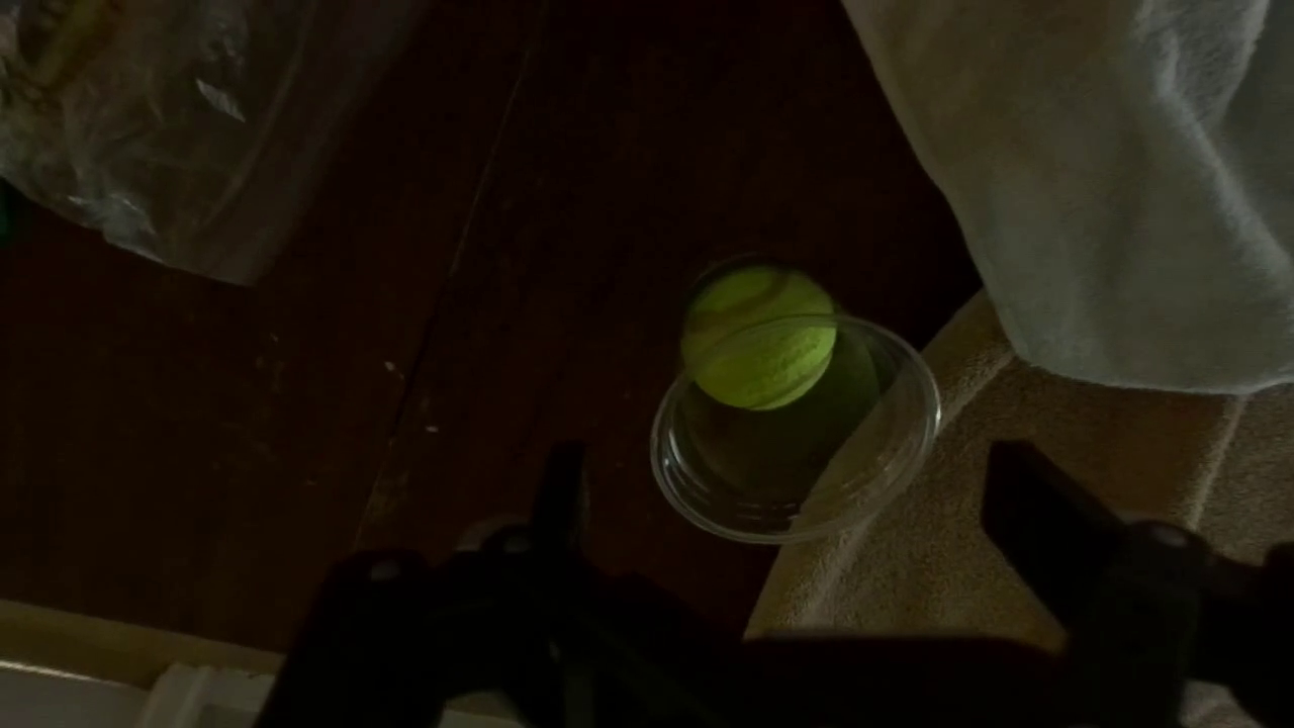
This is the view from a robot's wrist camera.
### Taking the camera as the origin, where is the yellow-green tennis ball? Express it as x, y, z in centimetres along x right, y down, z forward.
(3.9, 0.2, 27.6)

